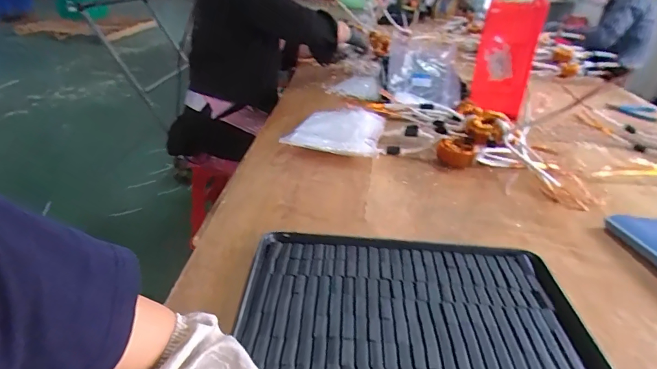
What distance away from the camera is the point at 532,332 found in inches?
17.87

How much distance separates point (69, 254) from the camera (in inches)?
9.99

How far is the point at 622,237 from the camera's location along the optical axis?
24.75 inches

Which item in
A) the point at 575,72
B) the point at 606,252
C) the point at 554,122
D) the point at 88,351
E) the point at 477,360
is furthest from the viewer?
the point at 575,72

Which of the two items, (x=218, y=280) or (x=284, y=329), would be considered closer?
(x=284, y=329)

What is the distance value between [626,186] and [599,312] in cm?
42.2

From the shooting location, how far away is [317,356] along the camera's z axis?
41.0cm

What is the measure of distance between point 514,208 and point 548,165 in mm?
221

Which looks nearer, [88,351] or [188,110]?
[88,351]

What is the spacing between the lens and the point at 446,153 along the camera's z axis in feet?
2.745

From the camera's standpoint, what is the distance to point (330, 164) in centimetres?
80.7

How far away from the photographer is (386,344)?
42.9cm

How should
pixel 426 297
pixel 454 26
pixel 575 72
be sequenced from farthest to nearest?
pixel 454 26 → pixel 575 72 → pixel 426 297

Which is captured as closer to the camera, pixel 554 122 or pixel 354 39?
pixel 554 122

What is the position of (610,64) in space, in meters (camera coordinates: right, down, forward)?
(1.206, -0.513, 1.687)

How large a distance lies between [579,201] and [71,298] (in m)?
0.794

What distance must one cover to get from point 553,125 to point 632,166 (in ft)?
0.714

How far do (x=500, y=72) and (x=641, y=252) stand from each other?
0.648 m

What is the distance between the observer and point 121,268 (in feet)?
0.962

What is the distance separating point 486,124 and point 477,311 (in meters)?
0.455

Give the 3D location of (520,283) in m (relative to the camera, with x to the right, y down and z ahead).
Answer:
(0.253, 0.130, 0.520)

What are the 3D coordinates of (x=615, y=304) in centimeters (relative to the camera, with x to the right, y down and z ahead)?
(37.4, 15.7, 51.5)

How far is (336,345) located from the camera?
0.422 meters
